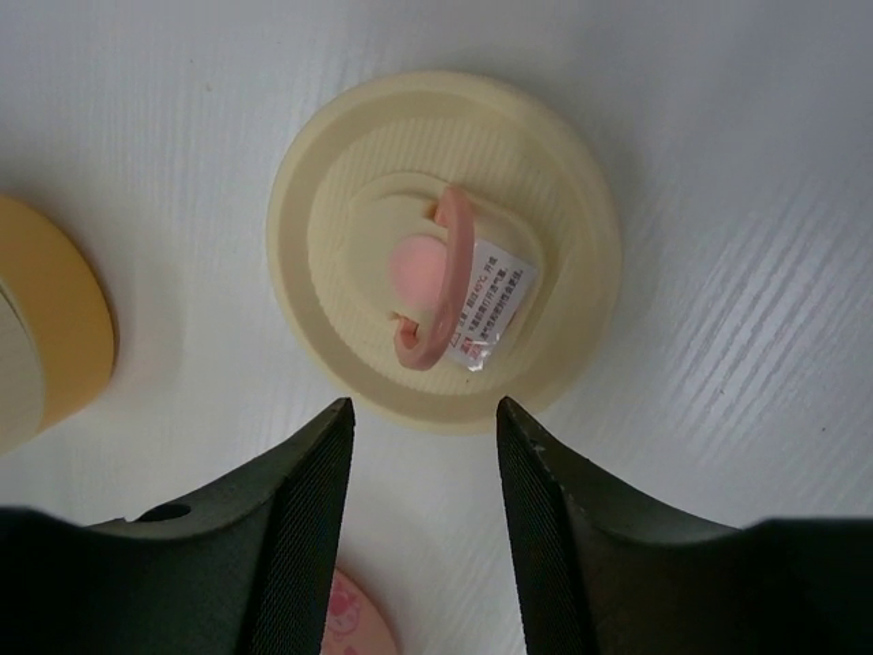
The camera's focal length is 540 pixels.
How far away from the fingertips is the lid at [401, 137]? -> About 3.1 in.
